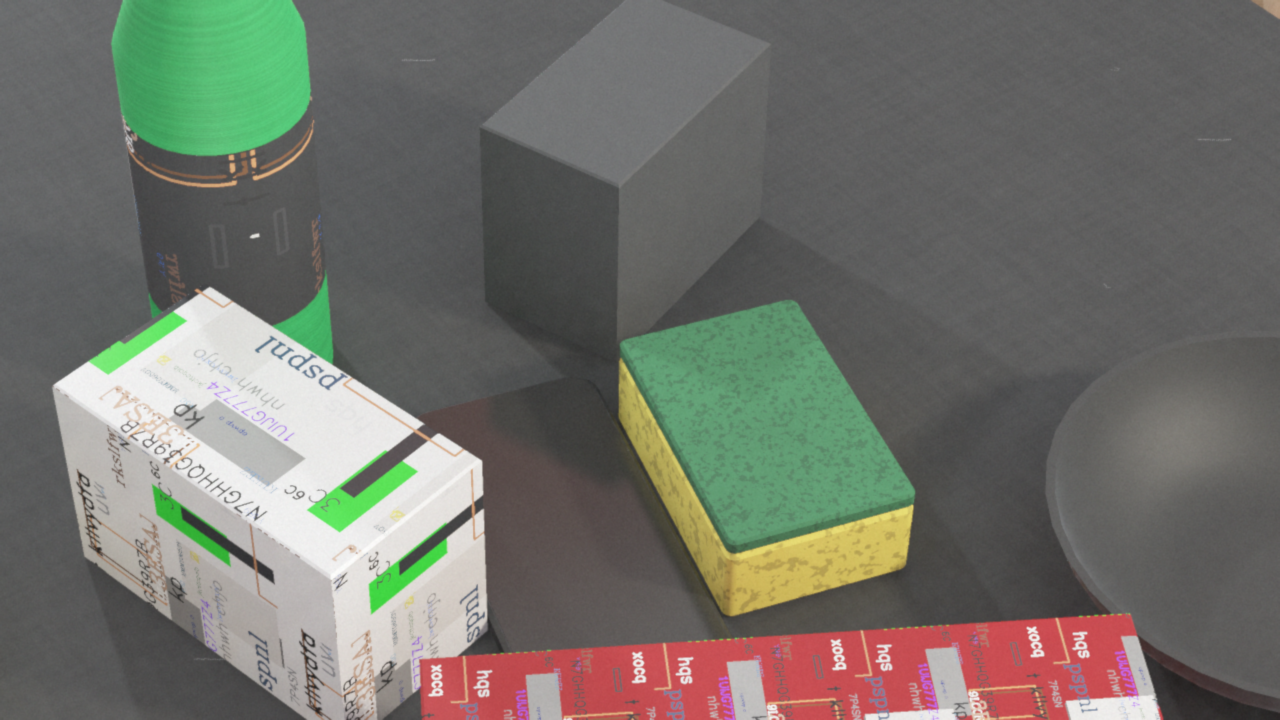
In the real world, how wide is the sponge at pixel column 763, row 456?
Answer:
Roughly 71 mm
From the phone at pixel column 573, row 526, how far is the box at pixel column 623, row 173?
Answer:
Roughly 118 mm
